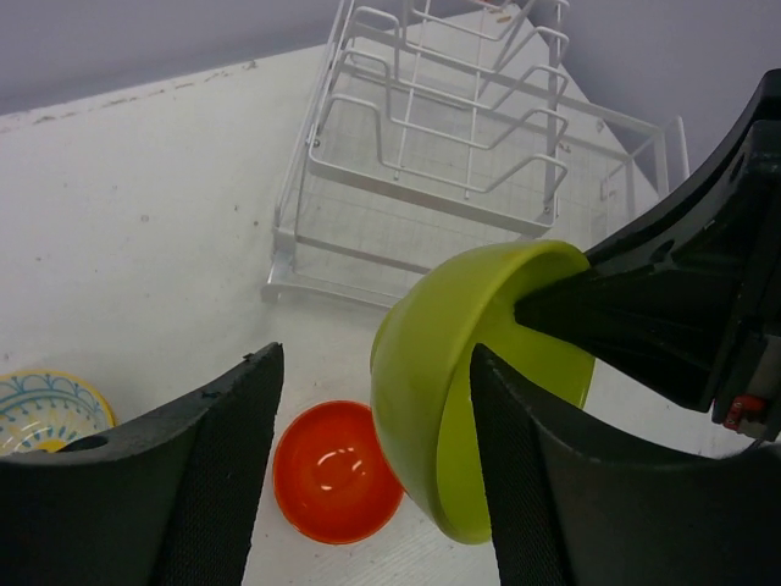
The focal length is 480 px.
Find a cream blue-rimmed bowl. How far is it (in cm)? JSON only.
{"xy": [43, 409], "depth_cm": 37.4}
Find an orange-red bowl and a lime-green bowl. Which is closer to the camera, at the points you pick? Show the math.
Orange-red bowl: pixel (330, 470), depth ~ 41.9 cm
Lime-green bowl: pixel (421, 366), depth ~ 14.3 cm
Compare the depths: 14.3 < 41.9
Closer: lime-green bowl
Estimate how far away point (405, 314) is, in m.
0.161
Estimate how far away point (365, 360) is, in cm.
48.5
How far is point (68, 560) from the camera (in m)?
0.057
